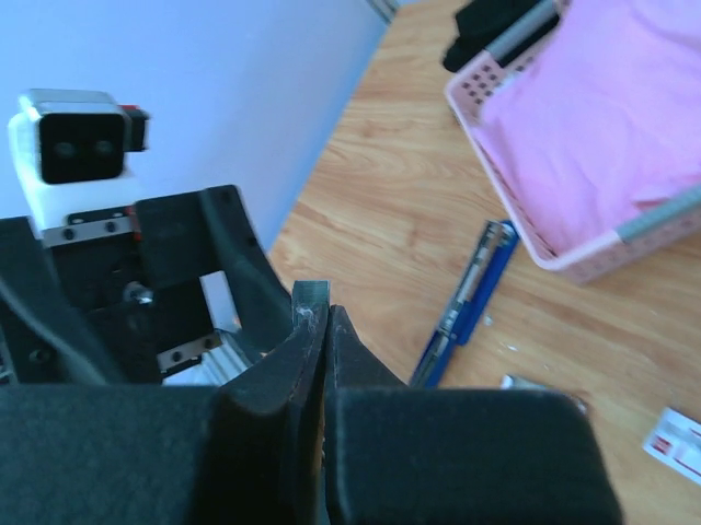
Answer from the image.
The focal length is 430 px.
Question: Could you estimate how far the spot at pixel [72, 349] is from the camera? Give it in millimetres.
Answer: Estimated at 162 mm.

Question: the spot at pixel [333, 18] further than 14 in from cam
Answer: yes

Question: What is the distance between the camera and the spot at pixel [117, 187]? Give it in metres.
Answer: Close to 0.24 m.

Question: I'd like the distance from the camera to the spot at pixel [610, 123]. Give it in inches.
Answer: Somewhere near 16 in.

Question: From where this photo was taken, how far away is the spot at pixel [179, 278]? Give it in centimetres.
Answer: Estimated at 24 cm.

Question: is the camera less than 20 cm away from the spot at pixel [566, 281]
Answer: no

